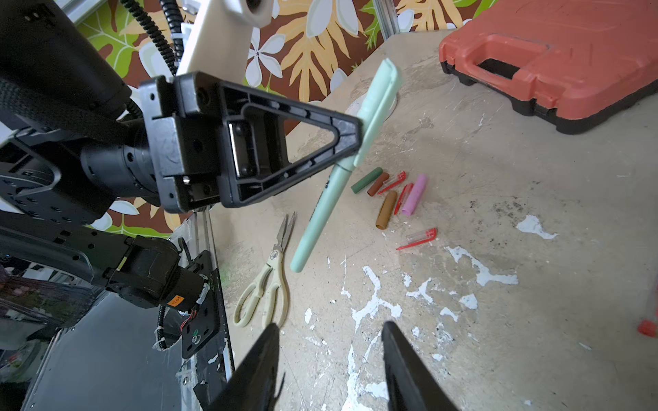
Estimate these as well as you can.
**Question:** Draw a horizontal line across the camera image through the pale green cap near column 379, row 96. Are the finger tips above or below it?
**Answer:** The finger tips appear below the pale green cap near column 379, row 96 in the camera image.

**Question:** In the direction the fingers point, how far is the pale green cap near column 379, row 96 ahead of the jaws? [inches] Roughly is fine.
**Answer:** Roughly 3 inches.

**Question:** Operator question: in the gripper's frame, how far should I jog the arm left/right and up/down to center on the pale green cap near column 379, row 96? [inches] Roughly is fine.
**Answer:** The gripper should go 1 inch right and 3 inches up.

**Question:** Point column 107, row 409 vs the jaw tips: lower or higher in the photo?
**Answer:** In the photo, point column 107, row 409 appears lower than the jaw tips.

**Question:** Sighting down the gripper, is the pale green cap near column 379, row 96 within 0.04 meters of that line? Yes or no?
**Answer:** No.

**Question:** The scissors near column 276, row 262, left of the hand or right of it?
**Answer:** I'm going with left.

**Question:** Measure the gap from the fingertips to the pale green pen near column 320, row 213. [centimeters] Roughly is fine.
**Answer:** I estimate 7 centimeters.

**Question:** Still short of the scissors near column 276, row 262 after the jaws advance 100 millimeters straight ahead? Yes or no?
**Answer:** Yes.

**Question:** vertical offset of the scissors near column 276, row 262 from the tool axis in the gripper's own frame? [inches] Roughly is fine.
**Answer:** For the arm to point straight at the scissors near column 276, row 262, its up/down shift in the gripper's frame is 6 inches down.

